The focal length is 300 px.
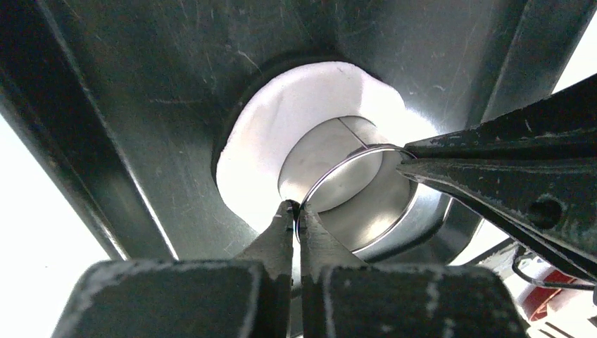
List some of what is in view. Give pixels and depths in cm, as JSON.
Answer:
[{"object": "round steel cup", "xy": [373, 207], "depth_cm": 17.2}, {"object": "dough", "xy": [256, 137], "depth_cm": 13.5}]

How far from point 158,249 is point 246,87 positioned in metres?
0.097

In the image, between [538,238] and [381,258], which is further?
[381,258]

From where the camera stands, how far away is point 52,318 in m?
0.161

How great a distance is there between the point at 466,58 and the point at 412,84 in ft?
0.117

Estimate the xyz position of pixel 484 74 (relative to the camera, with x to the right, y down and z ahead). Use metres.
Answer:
(0.109, -0.056, 0.178)

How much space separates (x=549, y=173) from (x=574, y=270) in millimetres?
55

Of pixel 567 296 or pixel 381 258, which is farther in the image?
pixel 567 296

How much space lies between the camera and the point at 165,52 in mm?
107

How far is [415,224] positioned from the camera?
0.256m

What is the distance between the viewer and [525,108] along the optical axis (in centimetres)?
9.3

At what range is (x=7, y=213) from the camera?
4.69 inches

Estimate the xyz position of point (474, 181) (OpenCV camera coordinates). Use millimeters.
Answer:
(58, 4, 100)

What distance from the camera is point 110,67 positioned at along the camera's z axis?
0.338 ft

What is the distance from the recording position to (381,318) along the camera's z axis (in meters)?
0.031

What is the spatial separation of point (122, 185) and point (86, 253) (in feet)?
0.154

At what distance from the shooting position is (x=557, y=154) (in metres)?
0.080

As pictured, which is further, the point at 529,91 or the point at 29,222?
the point at 529,91
